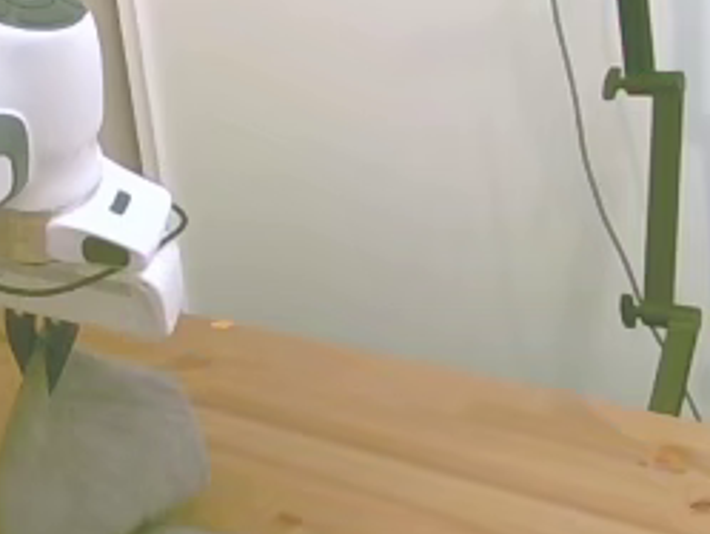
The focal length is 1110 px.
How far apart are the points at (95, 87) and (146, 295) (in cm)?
15.8
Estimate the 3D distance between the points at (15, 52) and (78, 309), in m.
0.227
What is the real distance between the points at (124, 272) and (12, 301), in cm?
10.5
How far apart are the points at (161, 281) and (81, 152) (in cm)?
10.8
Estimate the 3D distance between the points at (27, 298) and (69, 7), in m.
0.236
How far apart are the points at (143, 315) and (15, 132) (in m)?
0.191
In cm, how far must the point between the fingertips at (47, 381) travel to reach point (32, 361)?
3.6
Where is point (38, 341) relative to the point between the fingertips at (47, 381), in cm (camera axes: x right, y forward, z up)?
-0.1, -3.9, 3.7
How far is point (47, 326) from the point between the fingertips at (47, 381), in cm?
7.8
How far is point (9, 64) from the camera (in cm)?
62.0
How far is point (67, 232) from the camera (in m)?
0.703
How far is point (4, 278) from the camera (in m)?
0.774
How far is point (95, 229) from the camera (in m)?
0.708
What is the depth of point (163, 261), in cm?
74.2
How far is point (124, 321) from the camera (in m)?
0.771
